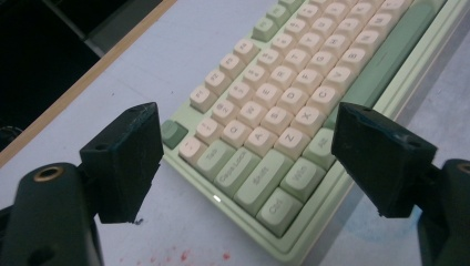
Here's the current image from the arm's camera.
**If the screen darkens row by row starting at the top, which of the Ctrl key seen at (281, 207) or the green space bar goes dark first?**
the green space bar

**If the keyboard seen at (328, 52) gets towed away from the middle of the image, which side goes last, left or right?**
left

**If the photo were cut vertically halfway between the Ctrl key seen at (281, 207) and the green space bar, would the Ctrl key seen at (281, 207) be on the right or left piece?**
left

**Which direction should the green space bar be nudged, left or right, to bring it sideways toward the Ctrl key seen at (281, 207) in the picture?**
left

